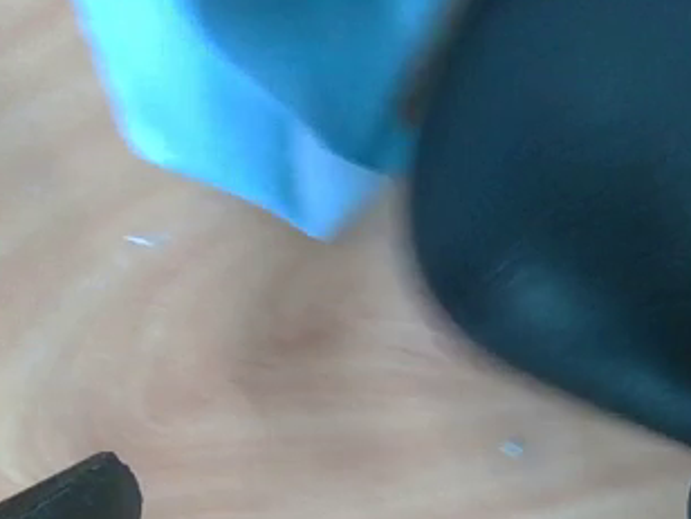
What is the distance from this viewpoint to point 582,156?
0.140m

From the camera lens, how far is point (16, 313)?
0.627 feet

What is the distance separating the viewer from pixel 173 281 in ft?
0.586

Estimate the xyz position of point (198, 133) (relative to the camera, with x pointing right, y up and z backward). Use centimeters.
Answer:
(-2.4, 2.0, -16.5)

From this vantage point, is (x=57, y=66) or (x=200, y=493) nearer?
(x=57, y=66)

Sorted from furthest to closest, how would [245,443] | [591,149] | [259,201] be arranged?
[245,443] > [259,201] > [591,149]

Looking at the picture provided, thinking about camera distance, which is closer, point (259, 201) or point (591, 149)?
point (591, 149)

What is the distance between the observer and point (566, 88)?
14.0 cm

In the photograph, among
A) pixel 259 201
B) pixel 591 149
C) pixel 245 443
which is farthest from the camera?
pixel 245 443

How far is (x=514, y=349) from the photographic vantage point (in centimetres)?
15.2

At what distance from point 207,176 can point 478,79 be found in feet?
0.160

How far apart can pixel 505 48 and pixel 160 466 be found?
0.107 m

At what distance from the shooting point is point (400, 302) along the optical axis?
0.549 feet

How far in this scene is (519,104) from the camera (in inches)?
5.59

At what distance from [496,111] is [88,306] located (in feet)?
0.288

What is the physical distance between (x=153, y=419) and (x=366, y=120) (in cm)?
7.8

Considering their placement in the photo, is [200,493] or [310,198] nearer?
[310,198]

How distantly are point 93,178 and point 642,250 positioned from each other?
0.314 feet

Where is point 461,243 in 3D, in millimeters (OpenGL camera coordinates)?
(18, 2, -149)

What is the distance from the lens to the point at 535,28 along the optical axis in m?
0.140

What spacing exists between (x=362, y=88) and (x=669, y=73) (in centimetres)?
4.5

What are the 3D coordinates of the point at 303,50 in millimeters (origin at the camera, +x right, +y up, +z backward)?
(-6, 29, -141)

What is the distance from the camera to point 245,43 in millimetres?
133
